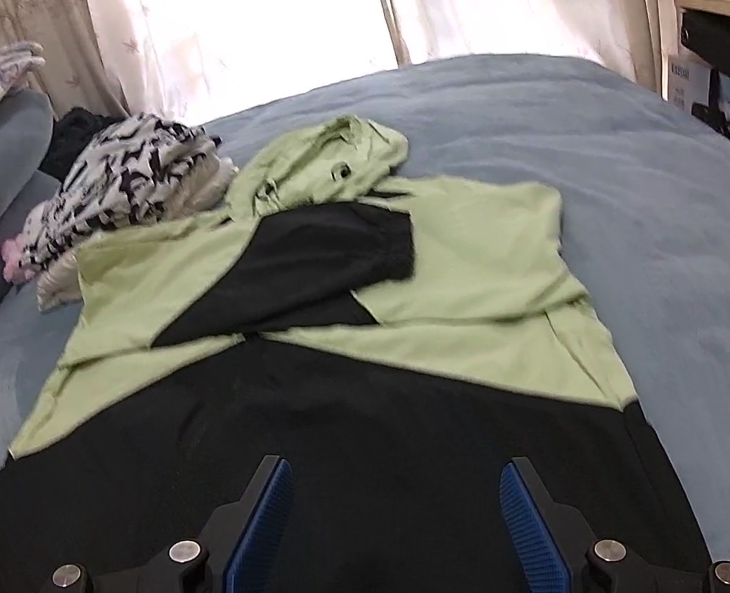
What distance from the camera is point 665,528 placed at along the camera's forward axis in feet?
0.611

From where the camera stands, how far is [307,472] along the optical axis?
0.287m

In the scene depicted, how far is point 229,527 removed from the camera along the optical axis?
0.264ft

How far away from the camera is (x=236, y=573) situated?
0.067 meters

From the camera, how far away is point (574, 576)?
61 mm

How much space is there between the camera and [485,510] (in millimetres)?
236

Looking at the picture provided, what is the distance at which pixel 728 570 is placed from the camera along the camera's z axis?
0.050m

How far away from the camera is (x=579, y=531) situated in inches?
2.91

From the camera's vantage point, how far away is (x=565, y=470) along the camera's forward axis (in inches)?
9.47
